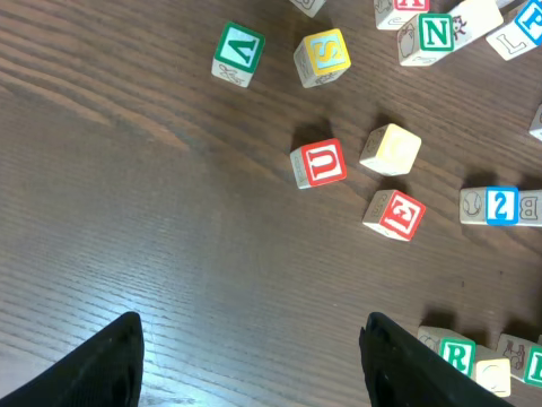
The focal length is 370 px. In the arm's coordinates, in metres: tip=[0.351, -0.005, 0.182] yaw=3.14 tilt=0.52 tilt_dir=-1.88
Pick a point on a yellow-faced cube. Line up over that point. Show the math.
Yellow-faced cube: pixel (391, 148)
Spot straight below the gripper: (206, 258)
Offset right in the picture ≈ 0.134 m
Offset up in the picture ≈ 0.083 m
Picture right, in the arm's axes = (cos(yaw), sin(yaw)) = (cos(3.14), sin(3.14)) = (-1.000, 0.002)
Picture up, in the arm's axes = (-sin(yaw), cos(yaw)) = (-0.002, -1.000)
Move = offset right × picture right + offset up × picture up = 0.134 × (-1.000, 0.002) + 0.083 × (-0.002, -1.000) = (-0.134, -0.083) m
Target = tip + move = (0.351, -0.005) + (-0.134, -0.083) = (0.217, -0.088) m
Distance to move = √((-0.134)² + (-0.083)²) = 0.158 m
Lined up already (within 0.02 m)? 0.158 ≥ 0.02, so no
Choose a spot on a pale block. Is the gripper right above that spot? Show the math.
Pale block: pixel (534, 360)
Spot straight below the gripper: (206, 258)
Offset right in the picture ≈ 0.259 m
Offset up in the picture ≈ -0.082 m
Picture right, in the arm's axes = (cos(yaw), sin(yaw)) = (cos(3.14), sin(3.14)) = (-1.000, 0.002)
Picture up, in the arm's axes = (-sin(yaw), cos(yaw)) = (-0.002, -1.000)
Move = offset right × picture right + offset up × picture up = 0.259 × (-1.000, 0.002) + (-0.082) × (-0.002, -1.000) = (-0.259, 0.083) m
Target = tip + move = (0.351, -0.005) + (-0.259, 0.083) = (0.092, 0.078) m
Distance to move = √((-0.259)² + 0.083²) = 0.272 m
Lined up (within 0.02 m)? 0.272 ≥ 0.02, so no
